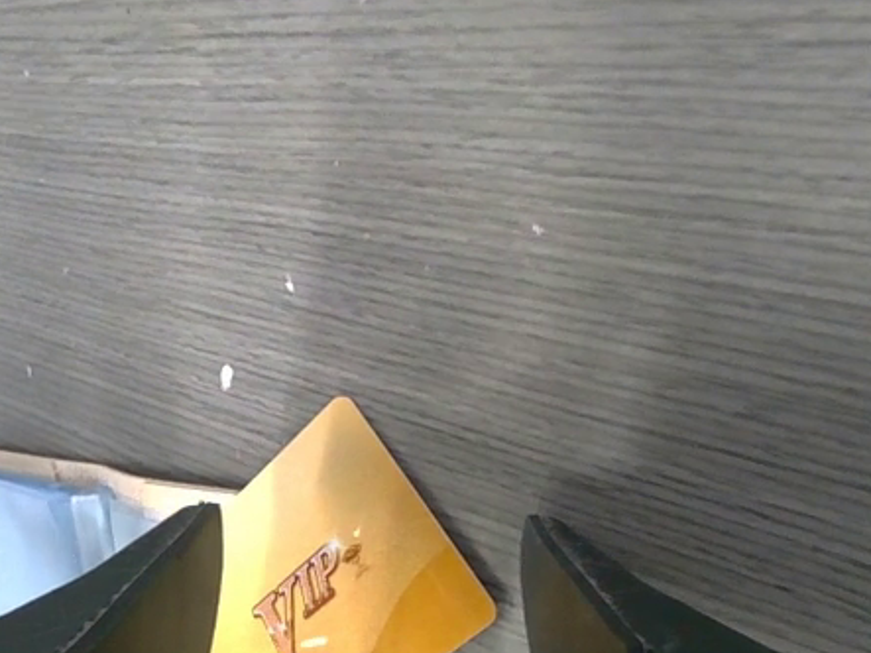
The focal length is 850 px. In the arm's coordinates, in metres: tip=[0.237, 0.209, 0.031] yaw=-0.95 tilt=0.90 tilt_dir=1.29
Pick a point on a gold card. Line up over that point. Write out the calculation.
Gold card: pixel (354, 598)
Where the gripper would land: (424, 504)
Offset right in the picture ≈ -0.013 m
Offset up in the picture ≈ -0.022 m
Picture right, in the arm's axes = (cos(yaw), sin(yaw)) = (cos(-0.95), sin(-0.95)) = (0.582, -0.813)
Picture up, in the arm's axes = (-sin(yaw), cos(yaw)) = (0.813, 0.582)
Move = offset right × picture right + offset up × picture up = -0.013 × (0.582, -0.813) + (-0.022) × (0.813, 0.582) = (-0.025, -0.002) m
Goal = tip + move = (0.237, 0.209) + (-0.025, -0.002) = (0.212, 0.207) m
Distance to move = √((-0.025)² + (-0.002)²) = 0.025 m
Already lined up (within 0.02 m)? 0.025 ≥ 0.02, so no
